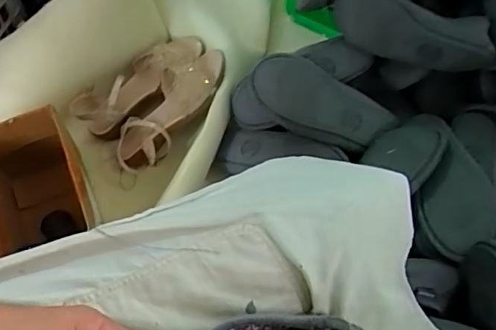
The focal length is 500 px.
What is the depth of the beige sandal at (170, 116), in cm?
84.7
